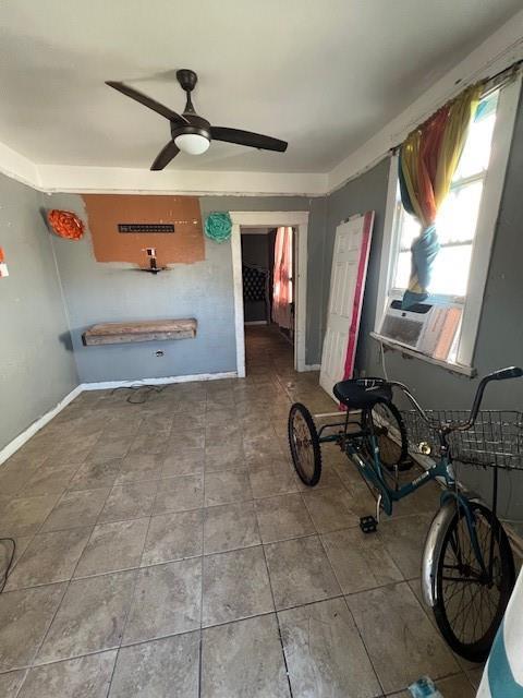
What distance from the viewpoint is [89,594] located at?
1320mm

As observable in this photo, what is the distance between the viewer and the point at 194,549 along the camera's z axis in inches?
60.1

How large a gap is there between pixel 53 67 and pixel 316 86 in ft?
5.03

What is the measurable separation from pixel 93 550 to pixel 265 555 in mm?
945

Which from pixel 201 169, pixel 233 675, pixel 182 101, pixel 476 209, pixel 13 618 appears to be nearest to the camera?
pixel 233 675

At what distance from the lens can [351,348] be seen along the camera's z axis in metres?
2.87

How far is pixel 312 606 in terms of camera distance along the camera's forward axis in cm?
124

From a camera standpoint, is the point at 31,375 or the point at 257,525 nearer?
the point at 257,525

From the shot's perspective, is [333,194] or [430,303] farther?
[333,194]

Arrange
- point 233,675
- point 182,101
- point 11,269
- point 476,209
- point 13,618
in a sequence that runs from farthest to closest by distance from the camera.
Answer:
point 11,269
point 182,101
point 476,209
point 13,618
point 233,675

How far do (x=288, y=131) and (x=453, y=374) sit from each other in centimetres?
230

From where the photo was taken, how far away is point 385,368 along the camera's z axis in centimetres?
250

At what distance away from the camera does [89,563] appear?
1.47 meters

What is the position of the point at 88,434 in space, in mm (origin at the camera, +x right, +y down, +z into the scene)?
(-1635, 810, 2654)

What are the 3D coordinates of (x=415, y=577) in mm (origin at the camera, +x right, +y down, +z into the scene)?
(748, 1108, 1361)

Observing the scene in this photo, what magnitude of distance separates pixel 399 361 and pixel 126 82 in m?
2.70

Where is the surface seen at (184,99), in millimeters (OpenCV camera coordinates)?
(-533, -1728, 1946)

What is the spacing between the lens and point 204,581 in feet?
4.46

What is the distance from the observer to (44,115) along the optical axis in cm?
203

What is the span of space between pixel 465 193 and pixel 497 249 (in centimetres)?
51

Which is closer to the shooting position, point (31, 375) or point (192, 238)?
point (31, 375)

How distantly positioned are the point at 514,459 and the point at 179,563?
1.59 metres

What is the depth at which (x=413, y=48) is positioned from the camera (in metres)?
1.51
